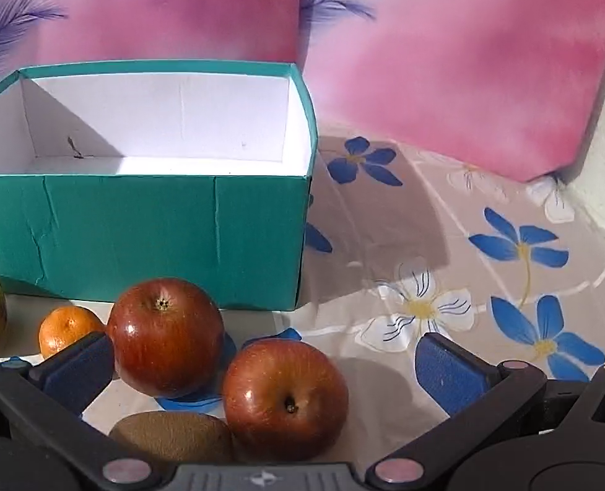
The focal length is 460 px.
How far away does the point at (330, 316) sit from the point where this was shot (inches)? No need to be exact. Answer in a sentence. It's roughly 13 inches from the lens.
Need depth of the point at (282, 155) from the camera. Measure in inches. No need to be exact. Tell me briefly. Roughly 18 inches.
please estimate depth for the point at (304, 347)
Measure in inches. No need to be exact. Tell me briefly. Roughly 9 inches from the viewpoint.
At what distance from the camera does the point at (48, 441) appear (inches)? No need to be exact. Tell me briefly. Estimated at 2 inches.
Who is nearer to the camera, the point at (132, 430) or the point at (206, 335)? Answer in a sentence. That's the point at (132, 430).
So how far away from us is the point at (399, 470) in this picture (inches)? No need to be exact. Answer in a sentence. It's 2 inches away.
distance the point at (48, 441) and the point at (399, 470)
Measure in inches. No need to be exact. Tell me briefly. Best guess: 2 inches.
